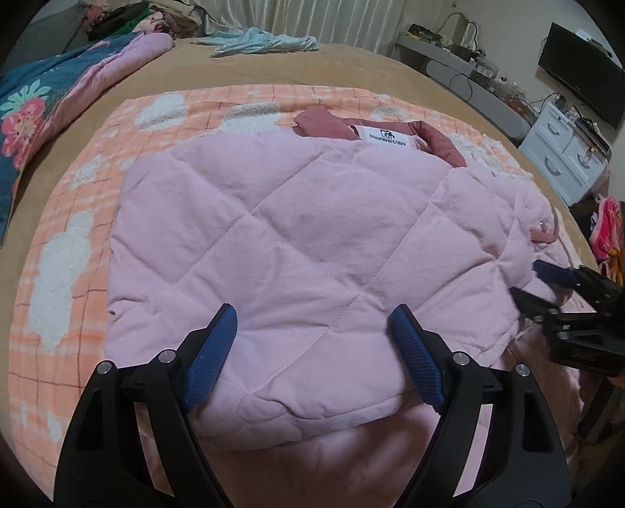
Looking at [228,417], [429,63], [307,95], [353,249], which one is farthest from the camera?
[429,63]

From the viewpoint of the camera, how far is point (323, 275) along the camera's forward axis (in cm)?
11.7

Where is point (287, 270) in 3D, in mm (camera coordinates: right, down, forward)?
(-12, 11, 117)

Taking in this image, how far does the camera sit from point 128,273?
0.106 meters

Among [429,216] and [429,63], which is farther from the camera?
[429,63]

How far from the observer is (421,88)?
0.690m

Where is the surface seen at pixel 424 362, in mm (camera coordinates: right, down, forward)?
(42, 43, 76)

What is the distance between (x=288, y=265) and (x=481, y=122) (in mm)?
941

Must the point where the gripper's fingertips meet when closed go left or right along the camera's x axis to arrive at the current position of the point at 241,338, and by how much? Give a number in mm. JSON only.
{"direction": "left", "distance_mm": 33}

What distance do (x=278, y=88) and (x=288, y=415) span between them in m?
0.471

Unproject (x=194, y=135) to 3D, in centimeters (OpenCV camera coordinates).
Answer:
(-14.9, -14.3, 25.4)

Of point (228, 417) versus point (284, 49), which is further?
point (284, 49)

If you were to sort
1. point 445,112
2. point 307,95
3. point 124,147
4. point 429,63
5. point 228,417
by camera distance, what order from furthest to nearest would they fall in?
point 429,63 → point 445,112 → point 307,95 → point 124,147 → point 228,417

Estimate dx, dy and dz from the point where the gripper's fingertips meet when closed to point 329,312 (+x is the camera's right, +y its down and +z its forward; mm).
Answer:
(9, -5, -20)

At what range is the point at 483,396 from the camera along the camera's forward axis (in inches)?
2.02

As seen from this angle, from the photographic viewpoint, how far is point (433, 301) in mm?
116

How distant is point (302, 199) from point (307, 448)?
0.421 ft

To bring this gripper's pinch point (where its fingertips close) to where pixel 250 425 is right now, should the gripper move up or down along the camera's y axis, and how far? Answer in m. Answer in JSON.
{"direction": "down", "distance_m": 0.040}

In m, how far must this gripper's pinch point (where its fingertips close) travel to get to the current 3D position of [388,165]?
0.106

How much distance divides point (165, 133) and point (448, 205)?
1.080 feet

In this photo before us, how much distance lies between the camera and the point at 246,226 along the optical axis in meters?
0.123

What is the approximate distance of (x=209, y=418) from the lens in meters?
0.076

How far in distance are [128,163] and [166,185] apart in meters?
0.161

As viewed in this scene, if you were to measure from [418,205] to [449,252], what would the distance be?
0.111ft

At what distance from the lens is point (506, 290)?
128 millimetres

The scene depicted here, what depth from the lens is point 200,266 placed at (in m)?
0.116

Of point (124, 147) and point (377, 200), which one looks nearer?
point (377, 200)
